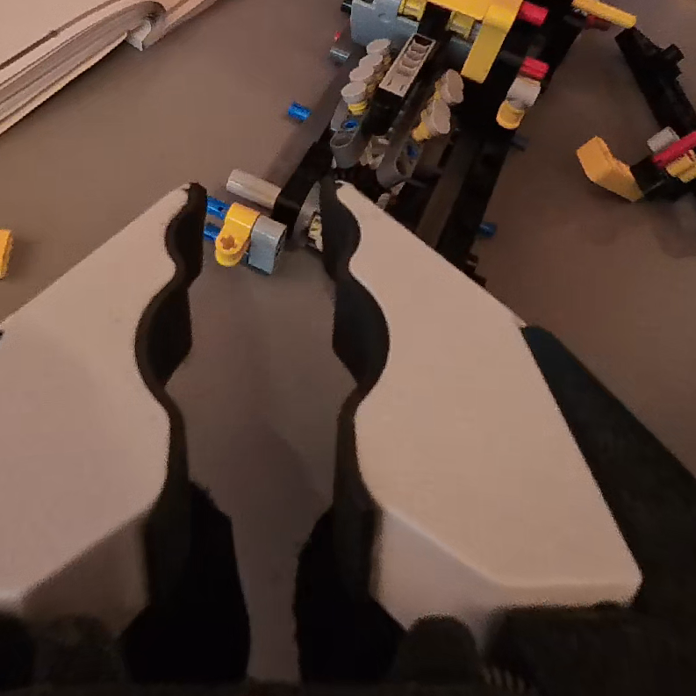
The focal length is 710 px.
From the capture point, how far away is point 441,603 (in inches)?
2.88

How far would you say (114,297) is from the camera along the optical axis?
0.10m

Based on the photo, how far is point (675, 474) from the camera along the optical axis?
0.08 m

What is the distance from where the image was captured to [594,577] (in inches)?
2.81

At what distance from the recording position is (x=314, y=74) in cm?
26.0

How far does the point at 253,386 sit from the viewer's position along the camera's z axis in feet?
0.63

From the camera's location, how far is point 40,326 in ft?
0.30

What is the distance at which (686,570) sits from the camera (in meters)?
0.07
